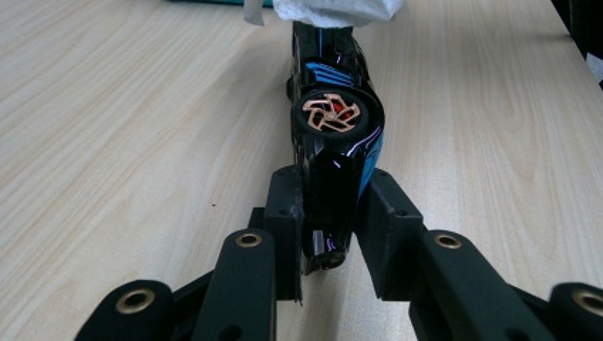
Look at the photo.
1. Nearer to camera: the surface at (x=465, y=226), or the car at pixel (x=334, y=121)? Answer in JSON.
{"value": "car at pixel (x=334, y=121)"}
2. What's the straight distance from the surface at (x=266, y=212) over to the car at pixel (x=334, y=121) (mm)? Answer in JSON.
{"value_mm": 27}
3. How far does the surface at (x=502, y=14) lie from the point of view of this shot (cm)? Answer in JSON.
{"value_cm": 28.0}
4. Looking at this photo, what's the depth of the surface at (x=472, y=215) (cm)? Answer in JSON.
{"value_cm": 14.6}
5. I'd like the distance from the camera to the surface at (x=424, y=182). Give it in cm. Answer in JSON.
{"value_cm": 15.7}
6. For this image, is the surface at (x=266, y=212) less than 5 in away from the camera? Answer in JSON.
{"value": true}
